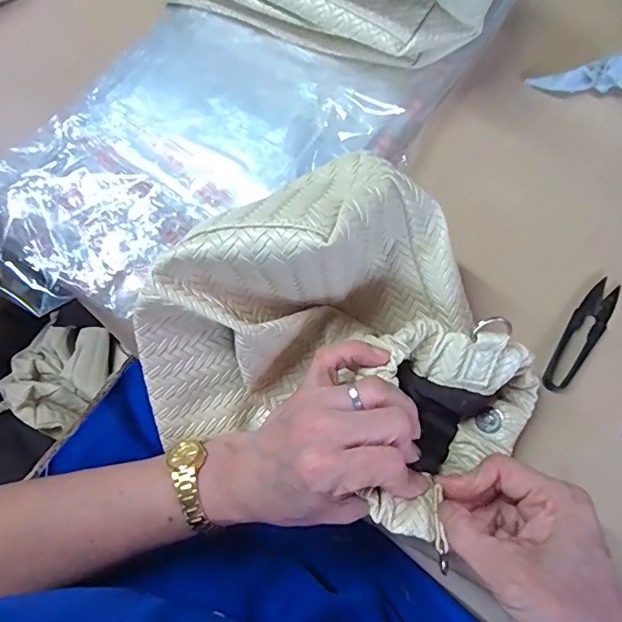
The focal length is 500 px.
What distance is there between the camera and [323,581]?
1.235 feet

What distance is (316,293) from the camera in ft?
1.06

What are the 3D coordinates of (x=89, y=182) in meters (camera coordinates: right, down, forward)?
(-0.181, -0.105, 0.409)

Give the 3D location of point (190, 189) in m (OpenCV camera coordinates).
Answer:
(-0.099, -0.100, 0.411)

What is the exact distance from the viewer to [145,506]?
1.023 feet

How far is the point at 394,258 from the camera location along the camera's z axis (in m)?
0.33

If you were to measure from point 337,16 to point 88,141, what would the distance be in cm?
22.9

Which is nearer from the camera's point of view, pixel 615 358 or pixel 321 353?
pixel 321 353

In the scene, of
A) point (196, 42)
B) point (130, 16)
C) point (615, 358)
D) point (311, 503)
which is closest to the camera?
point (311, 503)

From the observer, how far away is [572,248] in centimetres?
39.9

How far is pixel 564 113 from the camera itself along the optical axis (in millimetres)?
441

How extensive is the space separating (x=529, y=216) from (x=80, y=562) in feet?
1.34

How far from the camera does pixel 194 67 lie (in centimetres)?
44.8

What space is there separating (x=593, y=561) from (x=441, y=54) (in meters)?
0.40

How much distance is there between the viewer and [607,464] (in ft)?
1.12

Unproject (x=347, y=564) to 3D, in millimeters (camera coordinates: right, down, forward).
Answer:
(28, 194, 383)

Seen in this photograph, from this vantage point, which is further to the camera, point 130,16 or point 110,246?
point 130,16

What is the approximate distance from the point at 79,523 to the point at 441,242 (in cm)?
28.8

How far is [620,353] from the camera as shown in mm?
369

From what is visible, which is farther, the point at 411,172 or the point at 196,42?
the point at 196,42

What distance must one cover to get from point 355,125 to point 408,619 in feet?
1.31

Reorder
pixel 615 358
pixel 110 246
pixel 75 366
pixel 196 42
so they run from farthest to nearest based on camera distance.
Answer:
pixel 75 366, pixel 196 42, pixel 110 246, pixel 615 358

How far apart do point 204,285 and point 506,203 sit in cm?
26.2
